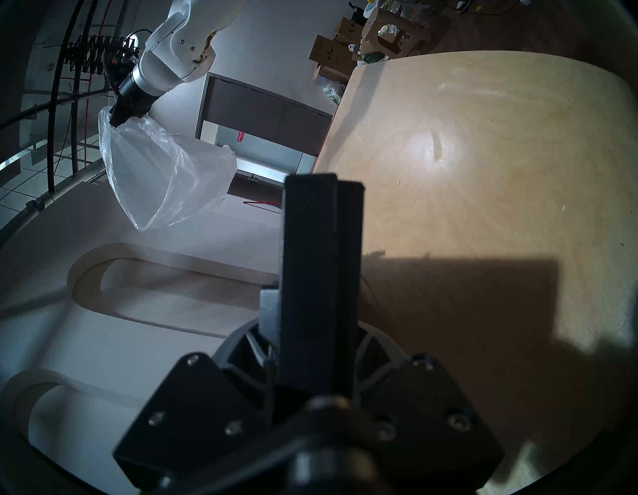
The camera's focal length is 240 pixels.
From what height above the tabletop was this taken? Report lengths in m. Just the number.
0.168
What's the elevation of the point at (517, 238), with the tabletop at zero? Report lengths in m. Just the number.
0.000
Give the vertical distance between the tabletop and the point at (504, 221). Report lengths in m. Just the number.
0.000
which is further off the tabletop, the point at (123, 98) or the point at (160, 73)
point at (123, 98)
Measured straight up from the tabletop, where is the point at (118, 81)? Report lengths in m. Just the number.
0.459
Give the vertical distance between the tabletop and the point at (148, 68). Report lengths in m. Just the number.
0.389
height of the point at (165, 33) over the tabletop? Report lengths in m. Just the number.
0.358
